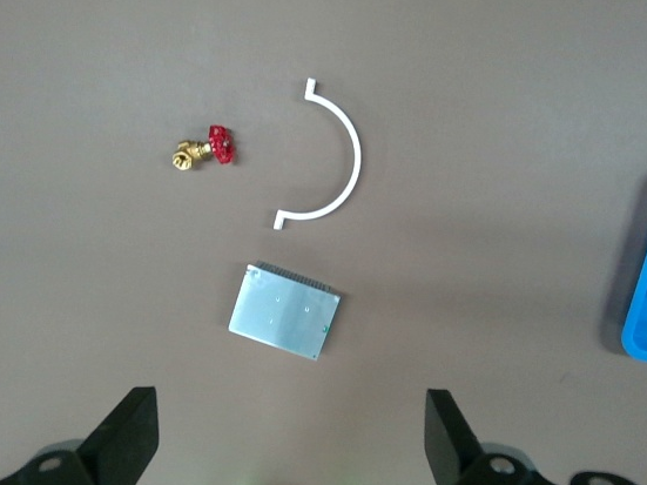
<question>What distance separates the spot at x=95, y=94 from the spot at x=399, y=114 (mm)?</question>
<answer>Around 407 mm, point to point.</answer>
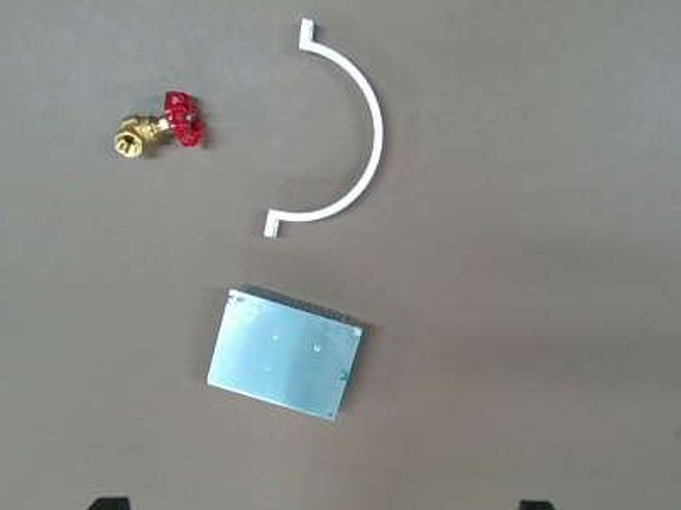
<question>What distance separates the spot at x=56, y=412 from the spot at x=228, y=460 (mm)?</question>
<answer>Around 187 mm, point to point.</answer>
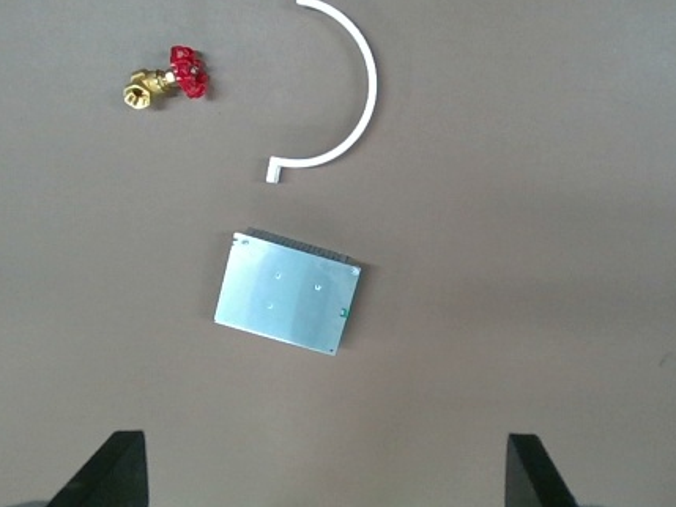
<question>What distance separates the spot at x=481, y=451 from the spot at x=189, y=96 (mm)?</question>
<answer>Around 492 mm, point to point.</answer>
